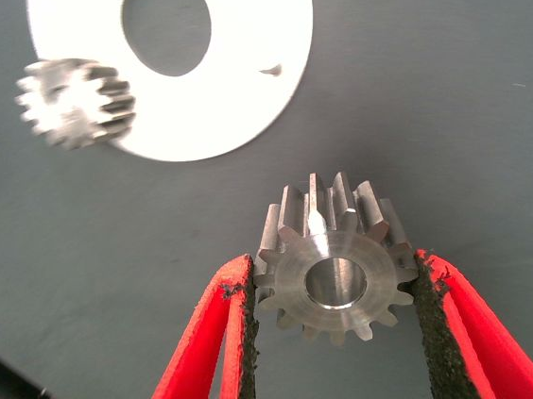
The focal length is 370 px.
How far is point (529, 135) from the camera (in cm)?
18.0
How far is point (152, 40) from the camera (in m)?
0.18
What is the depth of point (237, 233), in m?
0.21
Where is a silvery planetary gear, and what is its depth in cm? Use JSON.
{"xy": [335, 257], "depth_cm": 8.6}
